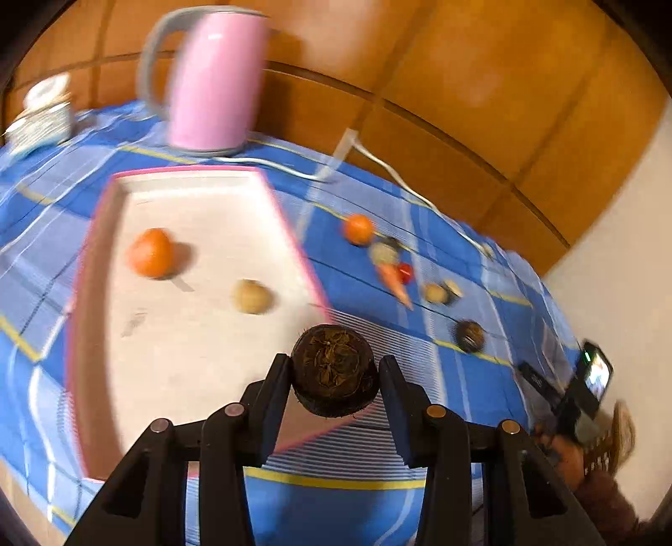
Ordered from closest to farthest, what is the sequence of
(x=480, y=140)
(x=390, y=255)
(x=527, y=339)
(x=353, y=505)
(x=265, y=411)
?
(x=265, y=411), (x=353, y=505), (x=390, y=255), (x=527, y=339), (x=480, y=140)

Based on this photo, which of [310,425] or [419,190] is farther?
[419,190]

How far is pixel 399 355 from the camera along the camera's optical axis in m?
0.235

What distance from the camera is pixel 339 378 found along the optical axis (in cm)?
10.1

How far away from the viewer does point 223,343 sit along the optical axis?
171 millimetres

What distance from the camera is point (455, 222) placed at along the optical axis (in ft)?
1.806

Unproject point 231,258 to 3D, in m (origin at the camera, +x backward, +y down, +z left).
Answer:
(-0.221, -0.031, 0.093)

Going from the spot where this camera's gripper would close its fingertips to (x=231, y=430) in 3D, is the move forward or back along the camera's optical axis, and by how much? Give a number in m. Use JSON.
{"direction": "back", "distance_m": 0.067}

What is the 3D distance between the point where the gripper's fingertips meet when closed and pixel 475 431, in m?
0.080

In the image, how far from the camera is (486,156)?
0.439m

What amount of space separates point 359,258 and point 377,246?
26 millimetres

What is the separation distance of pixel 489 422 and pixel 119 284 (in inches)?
15.30

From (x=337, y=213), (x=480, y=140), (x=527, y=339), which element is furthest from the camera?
(x=480, y=140)

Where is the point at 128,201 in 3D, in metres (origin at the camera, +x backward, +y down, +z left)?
(-0.209, -0.102, 0.231)

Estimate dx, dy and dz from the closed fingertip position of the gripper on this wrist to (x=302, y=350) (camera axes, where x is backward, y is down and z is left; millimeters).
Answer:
(21, -10, 13)

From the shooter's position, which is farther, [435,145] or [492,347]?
[435,145]

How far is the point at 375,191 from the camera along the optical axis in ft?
1.459

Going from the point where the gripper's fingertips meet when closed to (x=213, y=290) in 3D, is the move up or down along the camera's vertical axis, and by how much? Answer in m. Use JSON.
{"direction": "up", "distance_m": 0.036}

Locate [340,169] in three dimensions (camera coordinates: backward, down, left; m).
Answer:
(-0.444, -0.228, -0.012)

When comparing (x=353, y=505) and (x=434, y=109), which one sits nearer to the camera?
(x=353, y=505)

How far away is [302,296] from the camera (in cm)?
21.2

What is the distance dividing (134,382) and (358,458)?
0.537 ft

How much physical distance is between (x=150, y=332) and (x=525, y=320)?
0.569 m

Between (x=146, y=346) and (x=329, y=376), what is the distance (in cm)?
13.6

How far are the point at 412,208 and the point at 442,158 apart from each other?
153 millimetres

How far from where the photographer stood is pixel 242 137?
0.333m

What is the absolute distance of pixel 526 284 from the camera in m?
0.545
